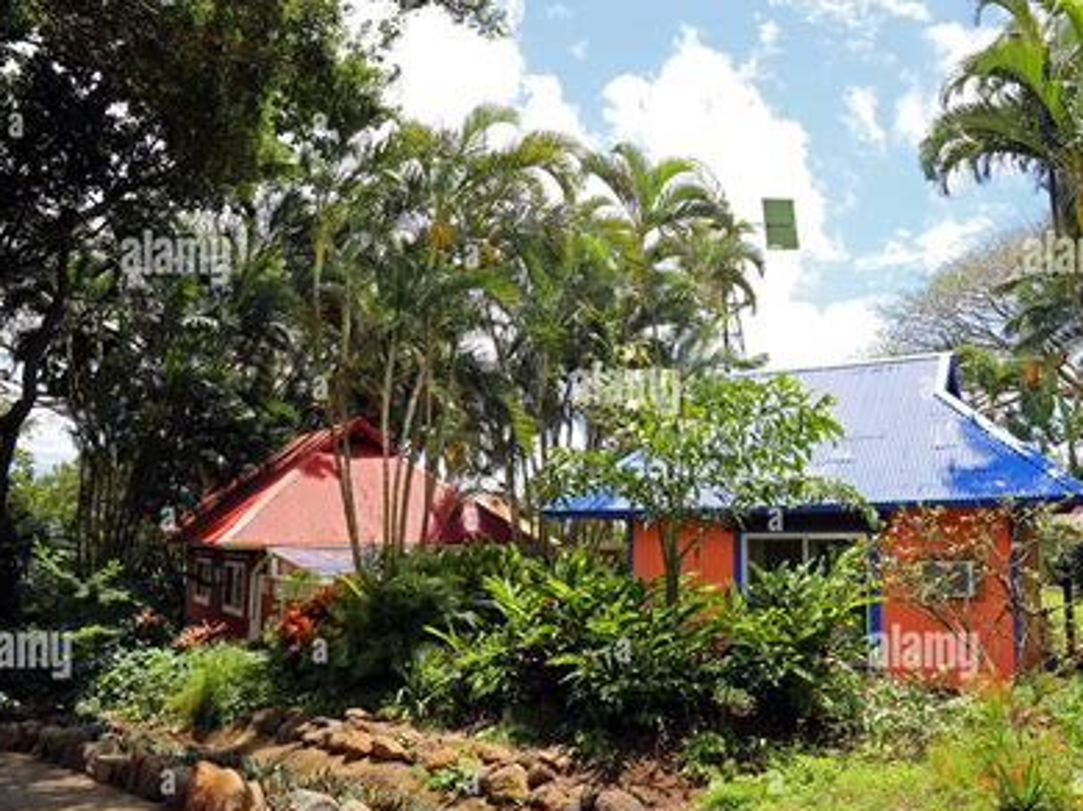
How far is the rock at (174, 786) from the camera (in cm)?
852.3
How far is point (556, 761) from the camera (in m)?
8.562
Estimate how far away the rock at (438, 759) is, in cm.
874.2
